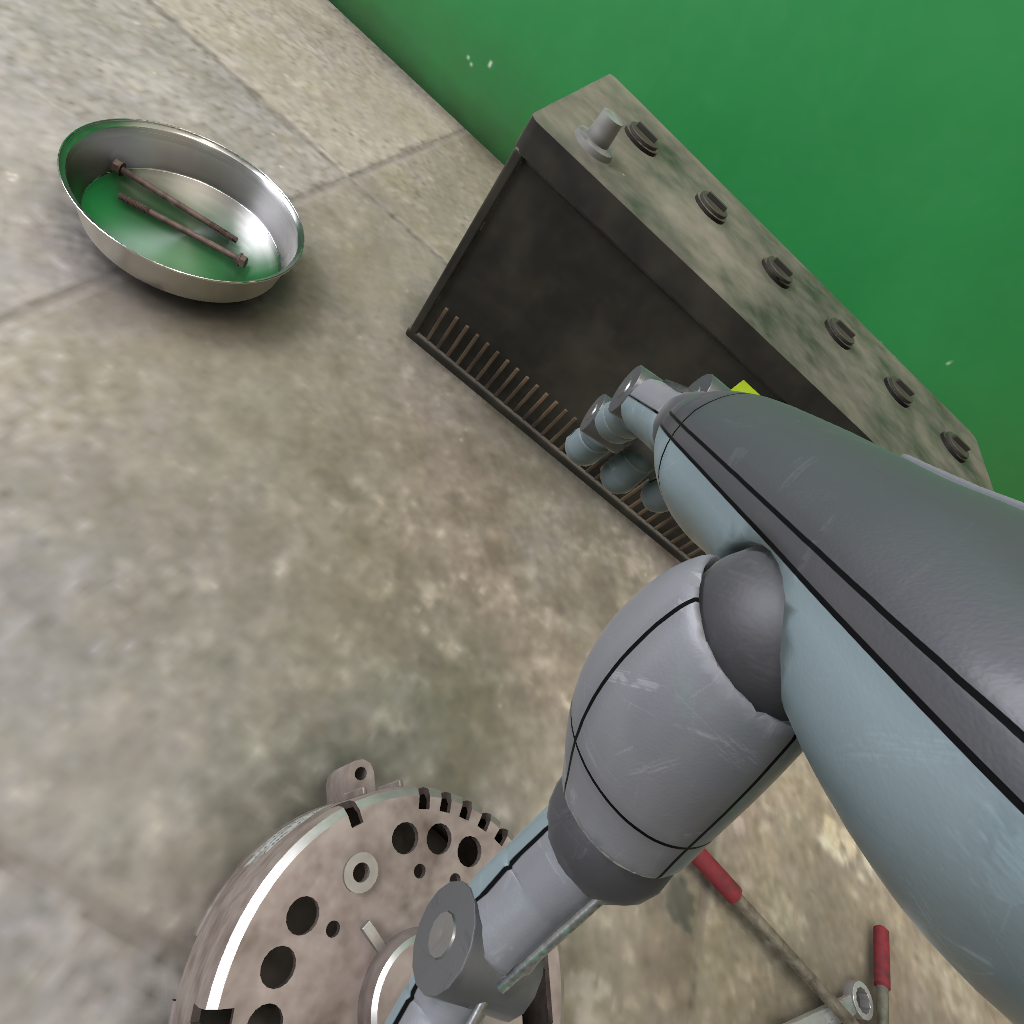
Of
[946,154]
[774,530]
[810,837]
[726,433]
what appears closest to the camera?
[774,530]

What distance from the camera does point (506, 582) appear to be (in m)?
0.445

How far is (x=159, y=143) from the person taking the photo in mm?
426

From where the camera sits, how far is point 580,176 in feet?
1.250

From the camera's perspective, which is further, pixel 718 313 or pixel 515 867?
pixel 718 313

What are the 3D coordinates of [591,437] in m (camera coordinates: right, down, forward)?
(0.031, -0.029, 0.227)

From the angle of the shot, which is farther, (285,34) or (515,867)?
(285,34)

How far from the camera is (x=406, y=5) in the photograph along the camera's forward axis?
2.315ft

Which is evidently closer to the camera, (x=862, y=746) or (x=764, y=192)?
(x=862, y=746)

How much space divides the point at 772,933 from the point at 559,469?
38.6cm

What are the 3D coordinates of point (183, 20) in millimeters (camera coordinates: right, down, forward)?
(-317, -474, 558)

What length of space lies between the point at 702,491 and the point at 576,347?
1.250 feet

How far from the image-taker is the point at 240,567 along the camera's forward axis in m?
0.343

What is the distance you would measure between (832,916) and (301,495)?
523 mm

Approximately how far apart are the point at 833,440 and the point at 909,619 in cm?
4.0

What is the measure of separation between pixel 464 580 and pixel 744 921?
31.6 cm

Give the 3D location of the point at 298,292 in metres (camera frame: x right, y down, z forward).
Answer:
(-0.174, -0.179, 0.471)

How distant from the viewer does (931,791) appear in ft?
0.180

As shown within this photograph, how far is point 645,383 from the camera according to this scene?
0.187 metres

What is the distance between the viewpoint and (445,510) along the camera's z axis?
1.464ft

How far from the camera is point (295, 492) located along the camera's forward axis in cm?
38.5

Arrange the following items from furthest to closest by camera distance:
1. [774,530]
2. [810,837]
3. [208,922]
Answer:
[810,837]
[208,922]
[774,530]

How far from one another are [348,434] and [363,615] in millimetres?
141
